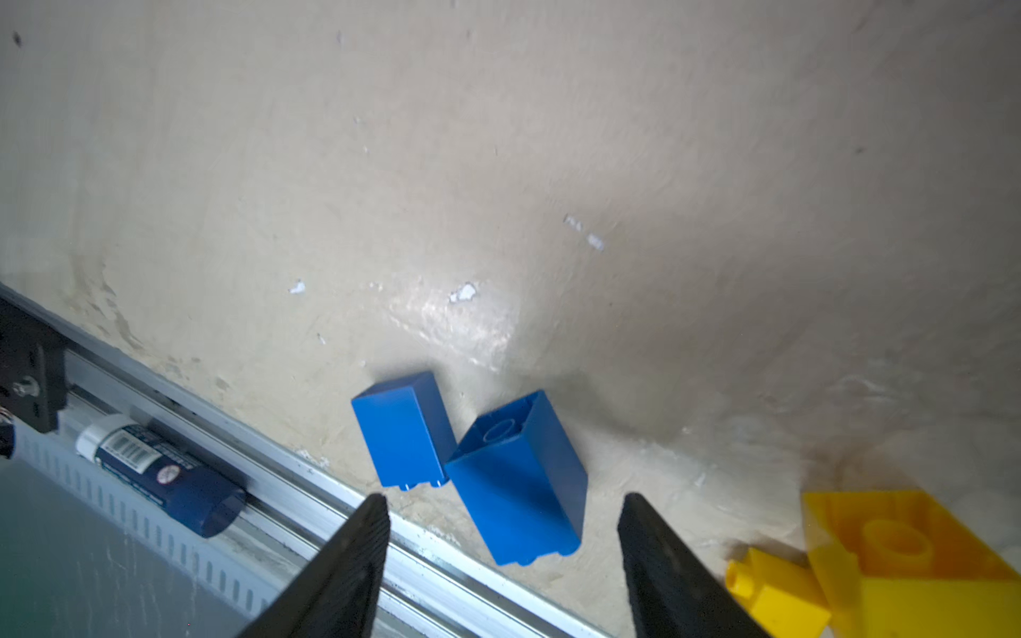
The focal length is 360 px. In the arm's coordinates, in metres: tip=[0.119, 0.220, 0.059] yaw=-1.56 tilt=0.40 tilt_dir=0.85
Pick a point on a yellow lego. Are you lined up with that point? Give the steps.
Yellow lego: at (774, 588)
Where the gripper would land: (520, 470)
Offset right in the image ≈ 0.080 m
Offset up in the image ≈ -0.035 m
Image right, in the arm's axes = (cos(yaw), sin(yaw)) = (cos(-1.56), sin(-1.56)) = (0.011, -1.000)
Image up, in the arm's axes = (-sin(yaw), cos(yaw)) = (1.000, 0.011)
Move = offset right × image right + offset up × image up = 0.080 × (0.011, -1.000) + (-0.035) × (1.000, 0.011) = (-0.034, -0.080) m
Goal = tip + move = (0.119, 0.220) + (-0.034, -0.080) = (0.085, 0.140) m
Length of the move = √((-0.034)² + (-0.080)²) = 0.087 m
Lined up (within 0.02 m)? 0.087 ≥ 0.02, so no
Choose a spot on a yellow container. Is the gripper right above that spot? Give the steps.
Yellow container: at (912, 579)
Where the gripper would land: (520, 470)
Offset right in the image ≈ 0.101 m
Offset up in the image ≈ -0.010 m
Image right, in the arm's axes = (cos(yaw), sin(yaw)) = (cos(-1.56), sin(-1.56)) = (0.011, -1.000)
Image up, in the arm's axes = (-sin(yaw), cos(yaw)) = (1.000, 0.011)
Move = offset right × image right + offset up × image up = 0.101 × (0.011, -1.000) + (-0.010) × (1.000, 0.011) = (-0.009, -0.101) m
Goal = tip + move = (0.119, 0.220) + (-0.009, -0.101) = (0.110, 0.119) m
Length of the move = √((-0.009)² + (-0.101)²) = 0.101 m
Lined up (within 0.02 m)? 0.101 ≥ 0.02, so no
